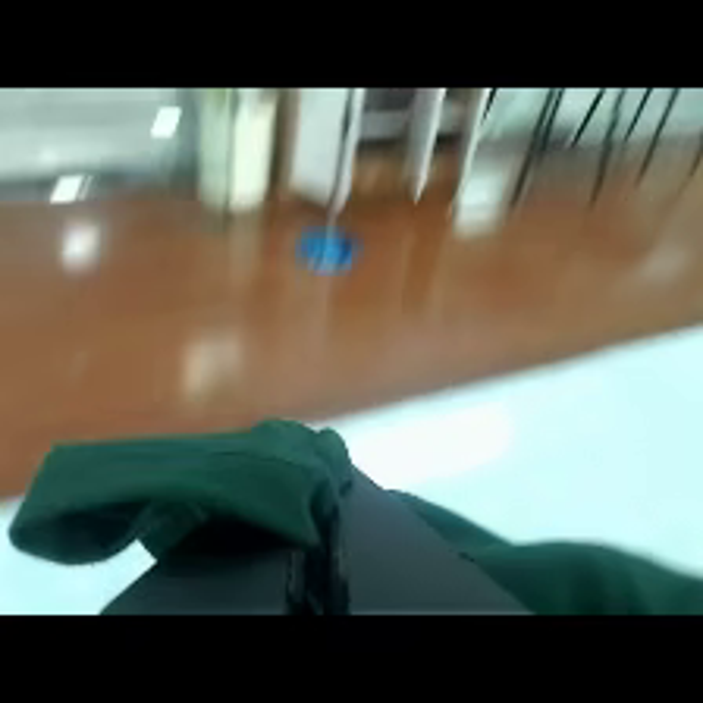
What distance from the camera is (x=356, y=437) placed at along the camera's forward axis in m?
0.968

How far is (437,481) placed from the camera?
3.028 ft

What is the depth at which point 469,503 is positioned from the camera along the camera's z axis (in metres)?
0.902
